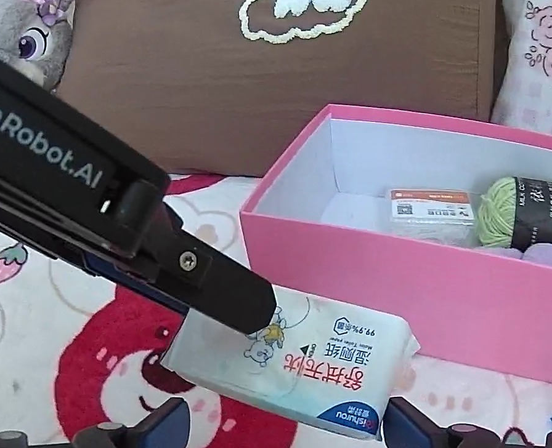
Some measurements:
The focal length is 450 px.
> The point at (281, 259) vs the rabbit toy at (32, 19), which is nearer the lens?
The point at (281, 259)
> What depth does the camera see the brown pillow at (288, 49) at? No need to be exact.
47 centimetres
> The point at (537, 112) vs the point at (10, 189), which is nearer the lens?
The point at (10, 189)
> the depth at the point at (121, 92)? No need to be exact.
58 centimetres
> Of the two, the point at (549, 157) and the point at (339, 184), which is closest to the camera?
The point at (549, 157)
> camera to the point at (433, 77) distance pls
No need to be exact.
43 centimetres
